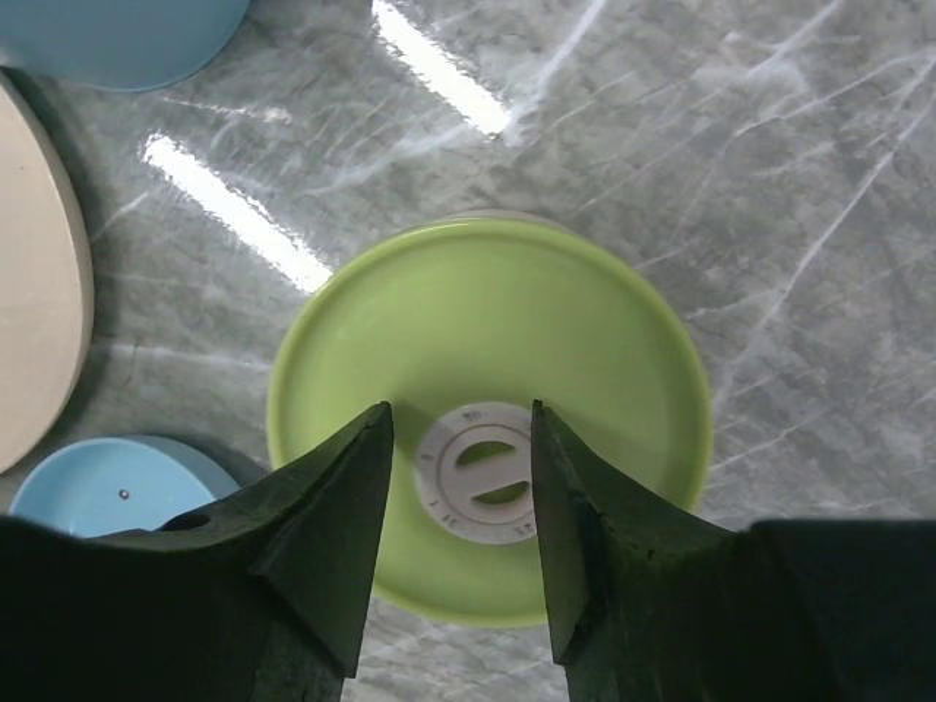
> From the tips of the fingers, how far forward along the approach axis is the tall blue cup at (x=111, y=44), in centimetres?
8.3 centimetres.
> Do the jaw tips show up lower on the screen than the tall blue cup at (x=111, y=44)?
Yes.
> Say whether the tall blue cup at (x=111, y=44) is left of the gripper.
Yes.
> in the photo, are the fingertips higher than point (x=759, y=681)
Yes.
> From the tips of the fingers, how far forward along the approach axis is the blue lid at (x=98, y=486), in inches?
1.0 inches.
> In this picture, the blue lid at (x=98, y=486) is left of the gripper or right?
Left.
